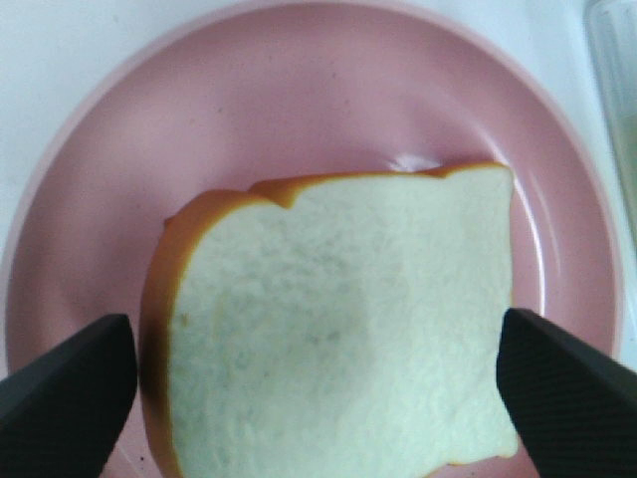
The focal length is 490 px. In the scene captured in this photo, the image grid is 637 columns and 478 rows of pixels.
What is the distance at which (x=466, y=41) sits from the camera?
0.166 metres

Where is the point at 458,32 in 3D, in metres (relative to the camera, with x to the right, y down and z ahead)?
(0.047, -0.062, 0.165)

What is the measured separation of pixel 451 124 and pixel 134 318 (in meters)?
0.136

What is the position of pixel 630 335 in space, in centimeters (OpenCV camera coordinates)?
(14.0, 5.2, 22.0)

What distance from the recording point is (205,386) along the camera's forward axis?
114mm

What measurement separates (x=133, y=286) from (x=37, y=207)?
41 millimetres

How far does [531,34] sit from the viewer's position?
8.05 inches

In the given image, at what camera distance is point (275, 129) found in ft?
0.591

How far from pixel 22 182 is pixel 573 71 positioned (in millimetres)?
219

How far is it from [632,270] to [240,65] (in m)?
0.189

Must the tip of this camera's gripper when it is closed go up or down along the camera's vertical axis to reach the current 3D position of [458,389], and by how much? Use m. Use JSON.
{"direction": "down", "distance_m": 0.027}

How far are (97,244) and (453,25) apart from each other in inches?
6.18

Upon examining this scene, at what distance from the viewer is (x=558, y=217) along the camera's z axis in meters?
0.189

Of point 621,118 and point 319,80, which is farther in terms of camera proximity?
point 621,118

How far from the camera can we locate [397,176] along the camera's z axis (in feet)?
0.501

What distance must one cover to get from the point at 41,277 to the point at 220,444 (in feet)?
0.265

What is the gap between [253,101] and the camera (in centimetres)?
17.7

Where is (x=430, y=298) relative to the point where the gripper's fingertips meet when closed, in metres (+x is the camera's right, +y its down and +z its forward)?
(0.038, -0.005, 0.041)

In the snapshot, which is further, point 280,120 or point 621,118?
point 621,118

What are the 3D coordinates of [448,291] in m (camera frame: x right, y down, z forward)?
(0.044, 0.025, 0.166)

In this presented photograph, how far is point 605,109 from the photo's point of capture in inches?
8.36

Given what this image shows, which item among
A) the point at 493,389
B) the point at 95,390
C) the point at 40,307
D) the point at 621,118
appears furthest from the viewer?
the point at 621,118

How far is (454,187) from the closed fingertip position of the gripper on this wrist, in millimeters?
79

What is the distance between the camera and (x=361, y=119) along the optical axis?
0.611 ft

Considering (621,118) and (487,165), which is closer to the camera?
(487,165)

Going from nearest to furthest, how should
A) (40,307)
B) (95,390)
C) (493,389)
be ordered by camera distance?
(95,390) < (40,307) < (493,389)

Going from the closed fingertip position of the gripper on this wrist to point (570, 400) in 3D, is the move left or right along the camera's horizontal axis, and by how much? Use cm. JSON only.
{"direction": "right", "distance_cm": 4.7}
